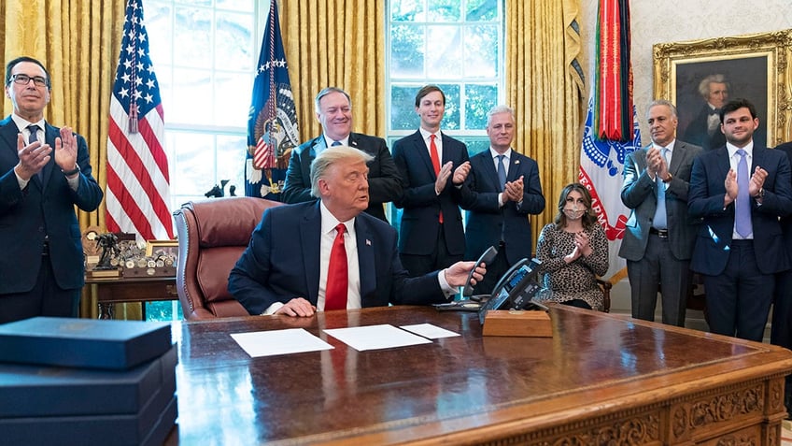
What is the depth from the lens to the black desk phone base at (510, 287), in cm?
202.1
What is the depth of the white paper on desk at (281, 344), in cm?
171.2
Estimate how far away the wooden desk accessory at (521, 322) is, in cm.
187.0
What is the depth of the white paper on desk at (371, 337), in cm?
180.0
